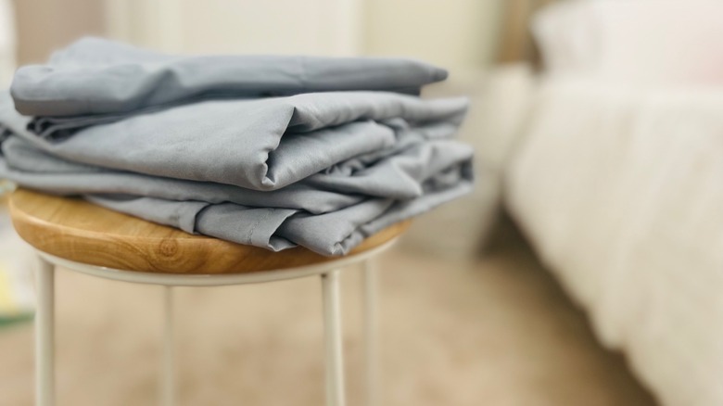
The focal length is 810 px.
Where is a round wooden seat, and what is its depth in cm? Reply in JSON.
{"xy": [148, 239], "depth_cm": 60.2}
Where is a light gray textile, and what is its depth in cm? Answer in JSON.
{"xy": [193, 79], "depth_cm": 68.4}
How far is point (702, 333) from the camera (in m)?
0.78
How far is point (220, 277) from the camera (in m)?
0.61
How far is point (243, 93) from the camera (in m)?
0.71
